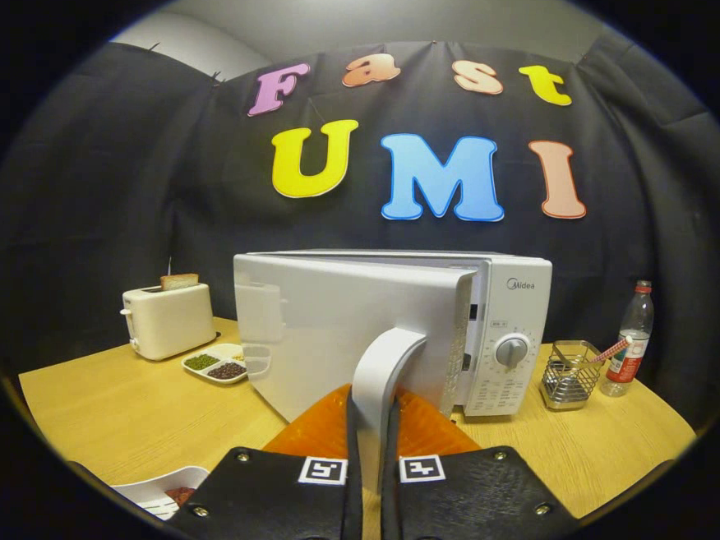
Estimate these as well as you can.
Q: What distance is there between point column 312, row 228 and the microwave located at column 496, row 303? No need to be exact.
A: ~626 millimetres
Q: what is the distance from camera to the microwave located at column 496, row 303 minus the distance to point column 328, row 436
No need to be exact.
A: ~160 millimetres
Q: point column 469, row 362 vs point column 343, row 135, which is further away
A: Point column 343, row 135
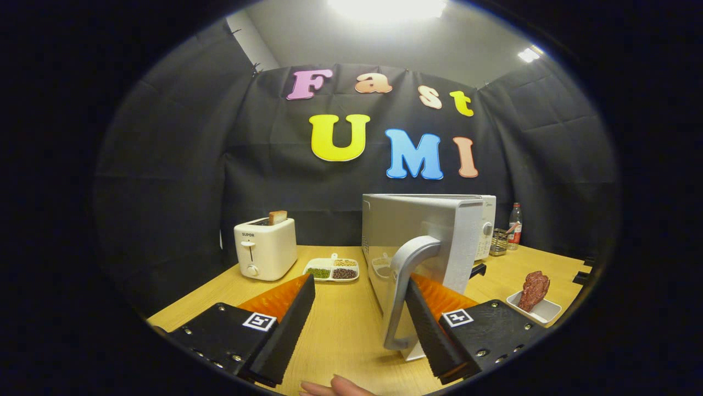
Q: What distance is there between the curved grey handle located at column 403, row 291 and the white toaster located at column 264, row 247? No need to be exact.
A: ~359 millimetres
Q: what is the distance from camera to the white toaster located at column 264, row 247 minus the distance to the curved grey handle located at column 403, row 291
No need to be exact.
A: ~249 millimetres
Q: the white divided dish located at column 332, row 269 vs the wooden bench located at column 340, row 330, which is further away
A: The white divided dish
